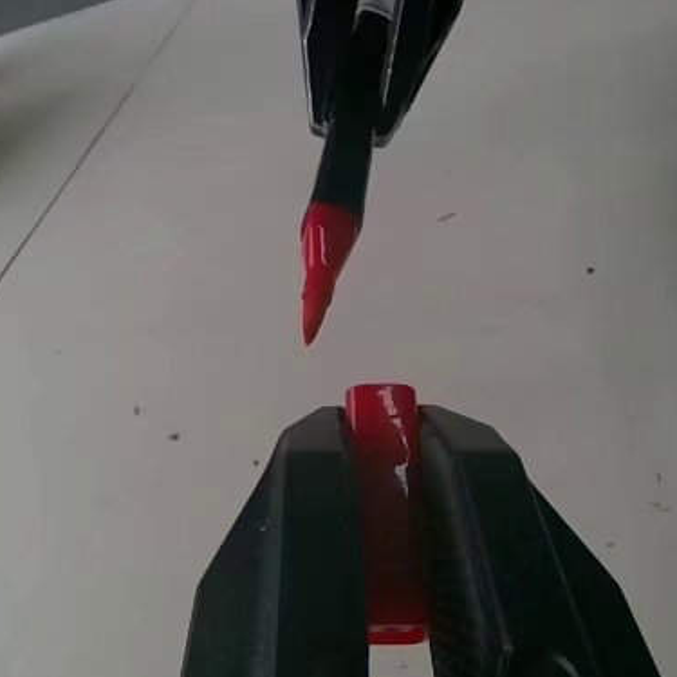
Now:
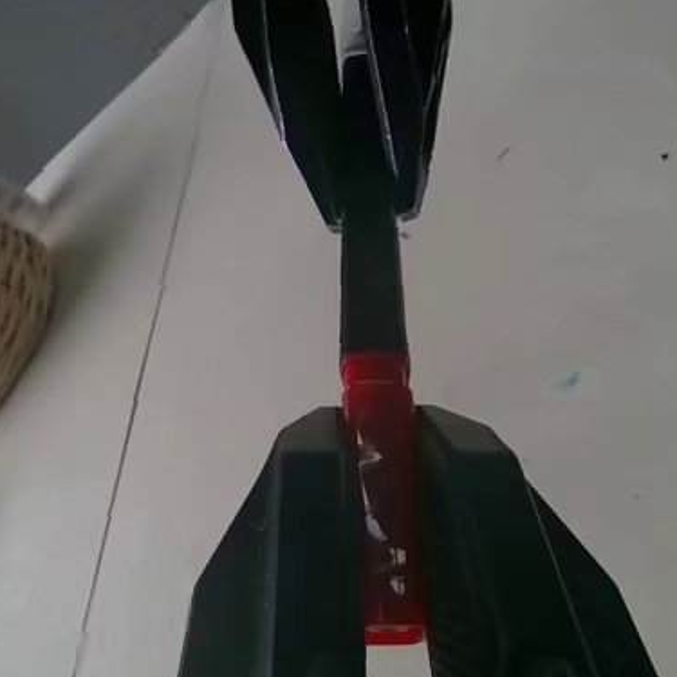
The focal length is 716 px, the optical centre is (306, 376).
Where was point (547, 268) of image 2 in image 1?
[458, 331]
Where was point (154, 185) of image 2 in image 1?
[69, 114]
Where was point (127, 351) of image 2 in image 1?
out of view
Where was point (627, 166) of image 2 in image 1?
[555, 268]
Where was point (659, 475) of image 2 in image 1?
hidden
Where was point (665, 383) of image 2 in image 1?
[542, 471]
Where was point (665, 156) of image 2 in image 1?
[591, 271]
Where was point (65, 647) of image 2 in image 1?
out of view
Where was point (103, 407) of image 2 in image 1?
out of view
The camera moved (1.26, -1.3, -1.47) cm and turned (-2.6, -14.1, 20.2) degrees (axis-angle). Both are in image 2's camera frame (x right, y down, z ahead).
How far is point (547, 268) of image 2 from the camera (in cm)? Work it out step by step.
In image 1: (458, 331)
Lens distortion: small
With the camera's turn undone = (458, 331) rotated by (2.6, 14.1, -20.2) degrees = (620, 207)
Shift in x = 620 − 547 = 73 px
Pixels from centre = 620 − 306 = 314 px
Depth = (focal length × move right − pixels from centre × move ahead) / shift = (716 × 1.26 − 314 × (-1.47)) / 73 = (902.16 − (-461.58)) / 73 = 1363.74 / 73 = 18.7 cm
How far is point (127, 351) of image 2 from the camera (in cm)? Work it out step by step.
In image 1: out of view, so can't triangulate
Depth by eye ≈ 36.1 cm
